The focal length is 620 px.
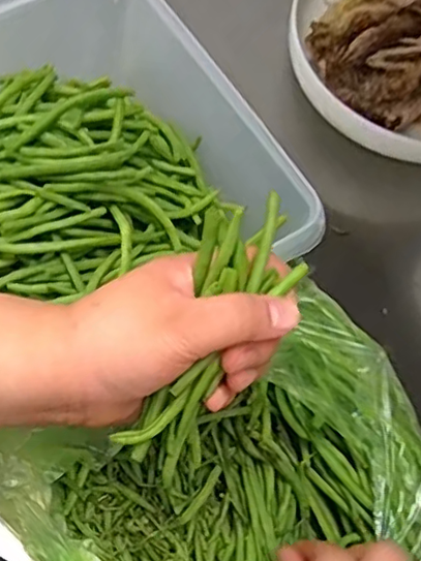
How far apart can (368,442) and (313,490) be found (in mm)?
52

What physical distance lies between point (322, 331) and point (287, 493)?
105 mm

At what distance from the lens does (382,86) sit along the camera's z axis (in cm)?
57.4

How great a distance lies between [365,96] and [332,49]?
61 millimetres

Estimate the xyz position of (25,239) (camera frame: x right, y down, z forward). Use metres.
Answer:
(-0.119, -0.024, 0.399)

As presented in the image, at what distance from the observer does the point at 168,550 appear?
35.1 cm

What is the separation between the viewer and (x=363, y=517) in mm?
364

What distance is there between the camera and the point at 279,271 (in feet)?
0.990

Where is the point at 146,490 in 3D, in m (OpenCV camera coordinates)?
(-0.039, 0.132, 0.371)

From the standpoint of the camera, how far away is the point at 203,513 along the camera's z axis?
0.376 meters

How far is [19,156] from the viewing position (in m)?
0.402

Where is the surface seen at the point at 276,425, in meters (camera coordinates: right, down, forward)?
(0.043, 0.096, 0.405)

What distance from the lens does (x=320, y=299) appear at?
43.6cm

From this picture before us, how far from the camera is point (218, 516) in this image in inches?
14.68

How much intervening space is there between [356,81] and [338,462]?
33.4cm

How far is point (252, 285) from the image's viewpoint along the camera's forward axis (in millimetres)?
294
